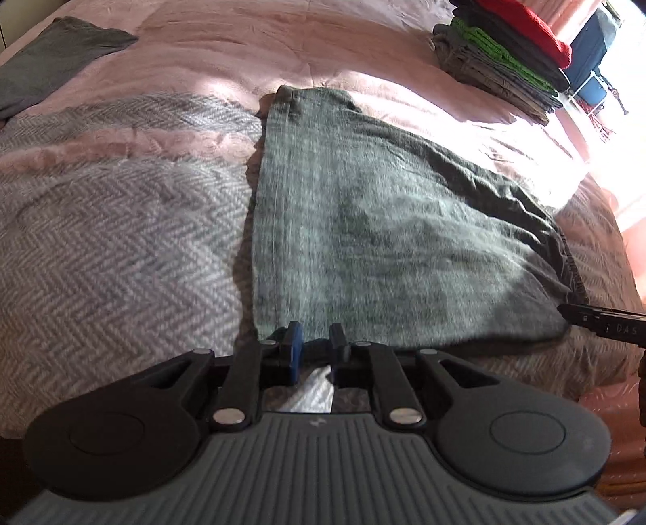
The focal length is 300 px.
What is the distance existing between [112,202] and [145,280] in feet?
0.227

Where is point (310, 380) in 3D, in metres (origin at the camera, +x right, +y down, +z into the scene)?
(-0.004, 0.063, 0.152)

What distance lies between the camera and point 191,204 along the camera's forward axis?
0.187 metres

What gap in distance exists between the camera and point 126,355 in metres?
0.130

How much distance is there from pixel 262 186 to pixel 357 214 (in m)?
0.075

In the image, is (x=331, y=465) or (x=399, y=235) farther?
(x=399, y=235)

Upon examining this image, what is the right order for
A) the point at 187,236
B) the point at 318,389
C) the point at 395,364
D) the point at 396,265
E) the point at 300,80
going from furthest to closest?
1. the point at 300,80
2. the point at 396,265
3. the point at 187,236
4. the point at 318,389
5. the point at 395,364

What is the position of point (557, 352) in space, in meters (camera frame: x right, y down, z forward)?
(0.225, 0.086, 0.208)

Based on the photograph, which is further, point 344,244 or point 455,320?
point 344,244

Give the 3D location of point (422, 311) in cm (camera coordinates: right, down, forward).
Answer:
(6.5, 3.1, 17.9)

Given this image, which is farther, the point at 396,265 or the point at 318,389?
the point at 396,265

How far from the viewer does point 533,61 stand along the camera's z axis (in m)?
0.418

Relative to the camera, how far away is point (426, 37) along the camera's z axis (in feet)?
1.915

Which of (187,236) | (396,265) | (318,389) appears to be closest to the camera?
(318,389)

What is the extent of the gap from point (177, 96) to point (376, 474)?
328mm

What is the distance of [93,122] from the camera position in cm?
21.5

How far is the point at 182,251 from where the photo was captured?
0.168m

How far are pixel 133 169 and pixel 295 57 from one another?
12.13 inches

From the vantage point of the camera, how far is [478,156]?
14.69 inches

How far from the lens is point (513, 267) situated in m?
0.230

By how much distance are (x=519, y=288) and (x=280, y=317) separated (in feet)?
0.652

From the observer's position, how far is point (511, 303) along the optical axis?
0.200 m

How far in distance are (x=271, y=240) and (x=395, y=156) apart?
18.1cm
